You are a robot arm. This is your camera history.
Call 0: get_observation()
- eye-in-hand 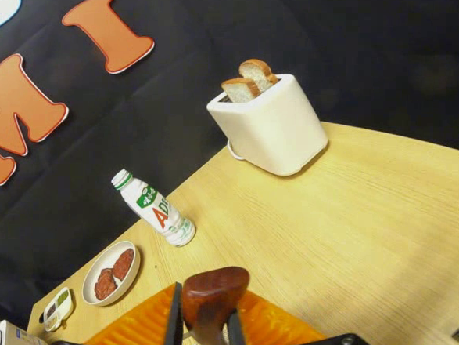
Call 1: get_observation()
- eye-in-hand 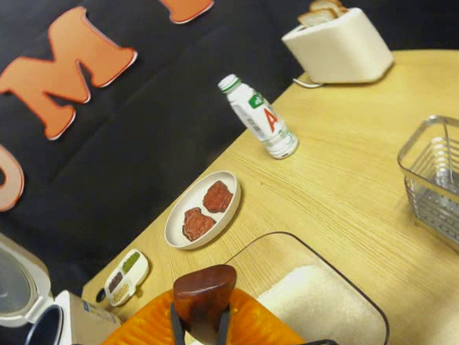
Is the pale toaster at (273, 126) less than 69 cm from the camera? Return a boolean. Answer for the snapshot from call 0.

True

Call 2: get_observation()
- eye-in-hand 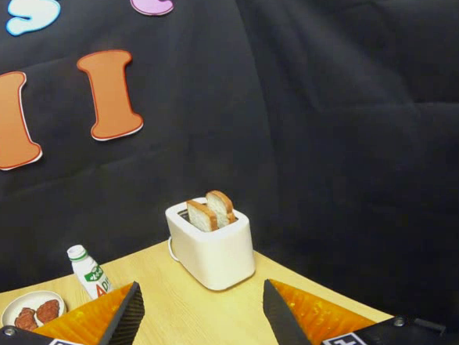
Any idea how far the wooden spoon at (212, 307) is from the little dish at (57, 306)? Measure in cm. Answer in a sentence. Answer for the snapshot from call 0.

A string stretched from the wooden spoon at (212, 307) to the little dish at (57, 306) would measure 71.6 cm.

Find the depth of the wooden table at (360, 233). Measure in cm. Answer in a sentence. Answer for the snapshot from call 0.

The distance between the lens and the wooden table at (360, 233) is 26.0 cm.

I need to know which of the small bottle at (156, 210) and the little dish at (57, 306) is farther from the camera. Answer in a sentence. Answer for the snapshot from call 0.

Of the small bottle at (156, 210) and the little dish at (57, 306), the one with the larger depth is the little dish.

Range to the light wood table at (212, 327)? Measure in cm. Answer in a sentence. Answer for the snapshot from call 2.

The z-distance from the camera to the light wood table at (212, 327) is 37.1 cm.

